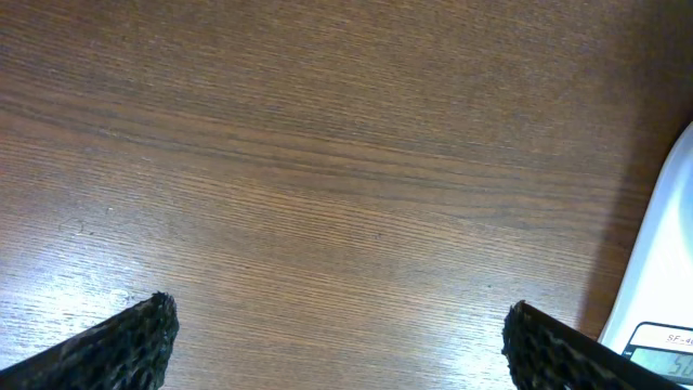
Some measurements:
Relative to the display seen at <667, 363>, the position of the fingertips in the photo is higher.
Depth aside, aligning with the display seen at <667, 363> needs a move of 20.3 cm to the right and 12.0 cm down.
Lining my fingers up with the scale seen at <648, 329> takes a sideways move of 18.4 cm to the right.
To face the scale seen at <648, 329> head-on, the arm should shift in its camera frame down.
